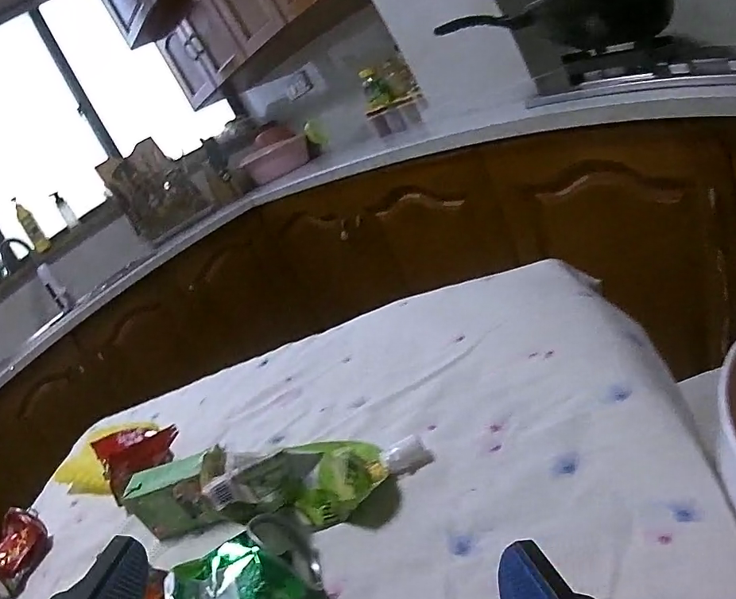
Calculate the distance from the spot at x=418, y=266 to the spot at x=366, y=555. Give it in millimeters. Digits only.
921
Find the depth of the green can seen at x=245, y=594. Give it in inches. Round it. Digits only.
8
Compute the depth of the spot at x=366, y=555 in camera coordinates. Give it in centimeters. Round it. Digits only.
23
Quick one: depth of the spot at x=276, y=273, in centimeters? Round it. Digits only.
157
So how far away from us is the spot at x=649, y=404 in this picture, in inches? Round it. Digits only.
10
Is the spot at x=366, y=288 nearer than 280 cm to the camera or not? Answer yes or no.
Yes
